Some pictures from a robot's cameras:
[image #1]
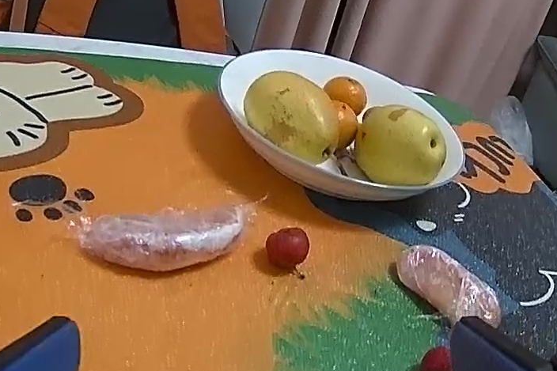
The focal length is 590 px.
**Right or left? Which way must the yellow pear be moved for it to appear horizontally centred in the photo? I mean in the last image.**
left

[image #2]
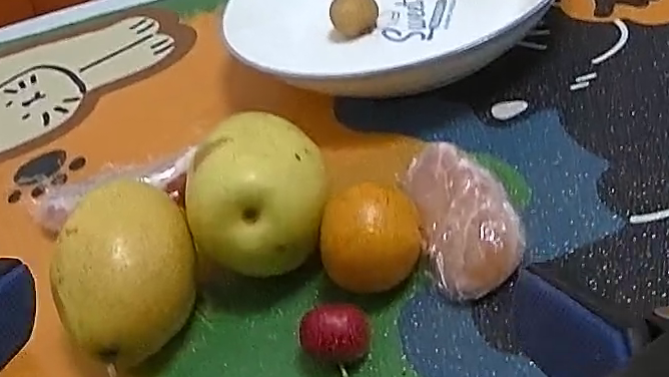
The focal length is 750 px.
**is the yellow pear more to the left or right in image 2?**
left

